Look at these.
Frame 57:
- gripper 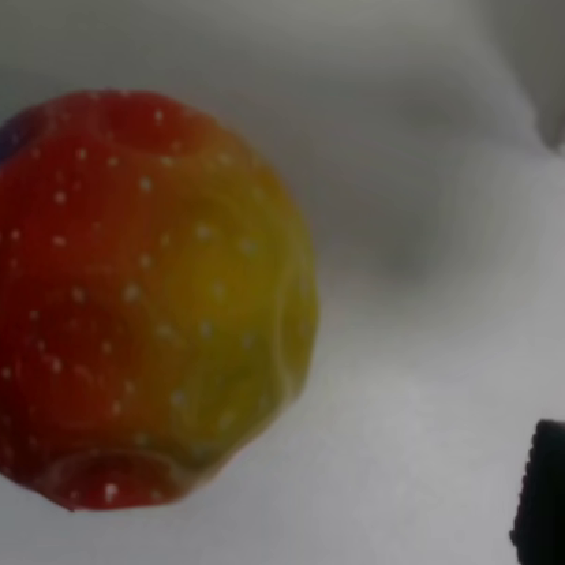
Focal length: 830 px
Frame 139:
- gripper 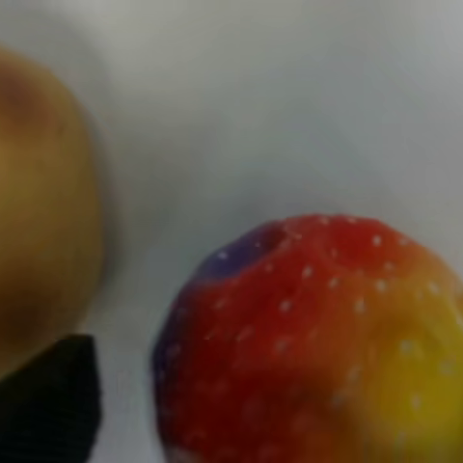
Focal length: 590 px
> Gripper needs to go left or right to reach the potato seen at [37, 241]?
left
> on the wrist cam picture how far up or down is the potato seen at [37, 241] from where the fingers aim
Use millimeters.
up by 32
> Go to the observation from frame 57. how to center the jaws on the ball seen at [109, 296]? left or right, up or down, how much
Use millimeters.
left by 10, up by 31
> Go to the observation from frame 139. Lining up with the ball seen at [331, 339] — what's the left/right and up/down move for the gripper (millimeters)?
right by 1, up by 24
